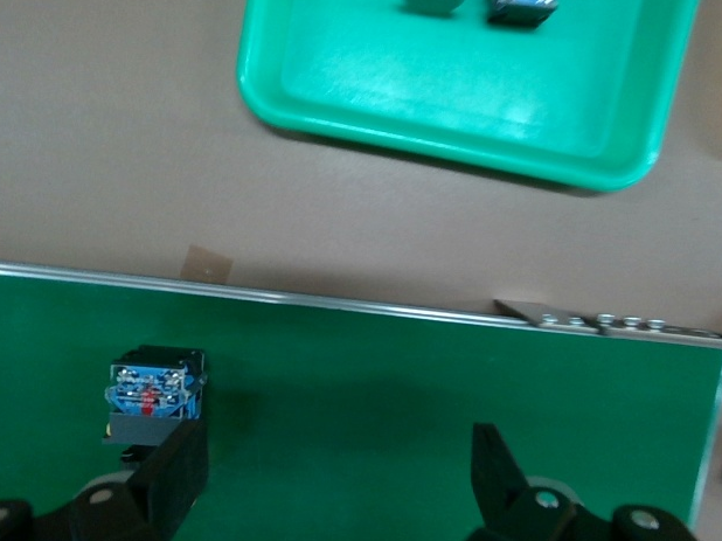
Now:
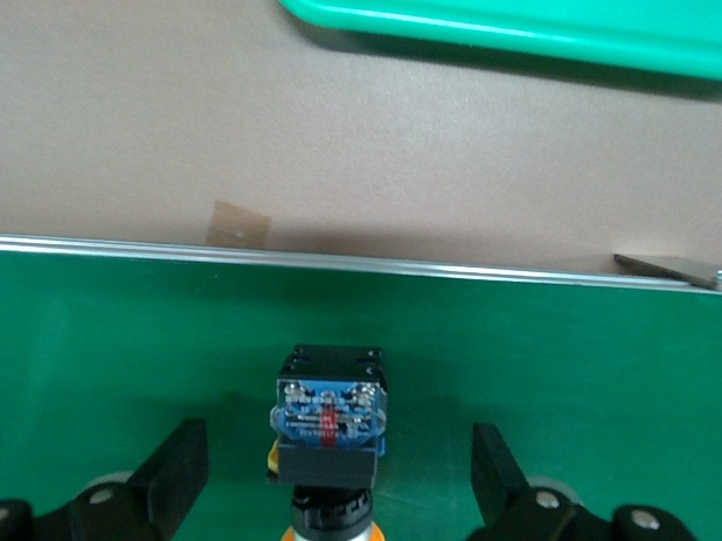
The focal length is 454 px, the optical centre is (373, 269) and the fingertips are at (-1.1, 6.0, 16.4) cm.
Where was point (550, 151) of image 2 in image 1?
[446, 221]
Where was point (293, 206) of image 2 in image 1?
[251, 252]
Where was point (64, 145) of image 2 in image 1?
[71, 195]
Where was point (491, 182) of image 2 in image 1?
[402, 241]
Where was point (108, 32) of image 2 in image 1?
[116, 113]
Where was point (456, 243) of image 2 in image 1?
[375, 286]
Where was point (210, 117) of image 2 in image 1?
[190, 181]
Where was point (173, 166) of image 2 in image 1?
[158, 216]
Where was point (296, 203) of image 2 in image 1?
[253, 250]
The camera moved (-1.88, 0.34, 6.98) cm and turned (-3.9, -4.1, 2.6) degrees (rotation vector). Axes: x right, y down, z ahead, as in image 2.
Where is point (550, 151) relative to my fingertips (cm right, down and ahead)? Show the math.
In image 1: (446, 221)
Lens distortion: small
Without the rotation = (446, 221) rotated by (3.9, 4.1, -2.6) degrees = (478, 184)
Shift in x = 478 − 550 = -72 px
Pixels from centre = 478 − 373 = 105 px
Depth = (focal length × move right − pixels from centre × move ahead) / shift = (454 × (-1.88) − 105 × 6.98) / (-72) = (-853.52 − 732.9) / (-72) = -1586.42 / (-72) = 22.0 cm
Right of the camera = (x − centre x) × depth / focal length = (550 − 373) × 22.0 / 454 = 8.6 cm
Down from the camera = (y − centre y) × depth / focal length = (151 − 269) × 22.0 / 454 = -5.7 cm
Offset = (right, down, depth) − fingertips = (8.6, -5.7, 22.0) − (-1.1, 6.0, 16.4) = (9.7, -11.7, 5.6) cm
Between the fingers? no
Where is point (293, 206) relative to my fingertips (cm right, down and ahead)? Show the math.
In image 1: (251, 252)
Lens distortion: small
Without the rotation = (251, 252) rotated by (3.9, 4.1, -2.6) degrees = (283, 226)
Shift in y = 226 − 206 = 20 px
Pixels from centre = 226 − 269 = -43 px
Depth = (focal length × move down − pixels from centre × move ahead) / shift = (454 × 0.34 − (-43) × 6.98) / 20 = (154.36 − (-300.14)) / 20 = 454.5 / 20 = 22.7 cm
Right of the camera = (x − centre x) × depth / focal length = (293 − 373) × 22.7 / 454 = -4.0 cm
Down from the camera = (y − centre y) × depth / focal length = (206 − 269) × 22.7 / 454 = -3.1 cm
Offset = (right, down, depth) − fingertips = (-4.0, -3.1, 22.7) − (-1.1, 6.0, 16.4) = (-2.9, -9.1, 6.3) cm
Between the fingers? no
